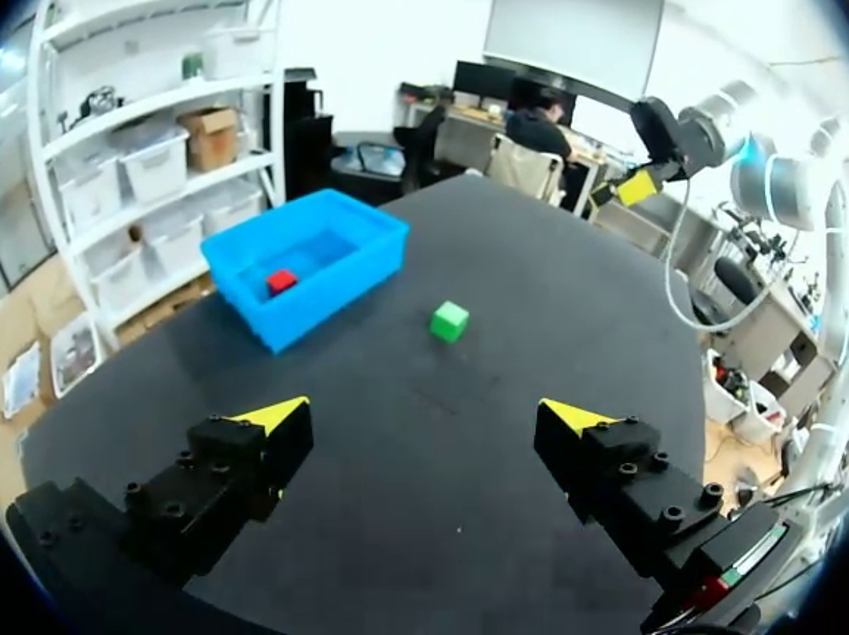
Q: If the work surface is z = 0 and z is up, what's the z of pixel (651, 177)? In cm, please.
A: 23.6
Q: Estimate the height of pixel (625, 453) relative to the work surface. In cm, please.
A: 21.5
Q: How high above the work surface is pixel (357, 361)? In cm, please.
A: 0.0
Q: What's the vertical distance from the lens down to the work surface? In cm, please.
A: 26.7
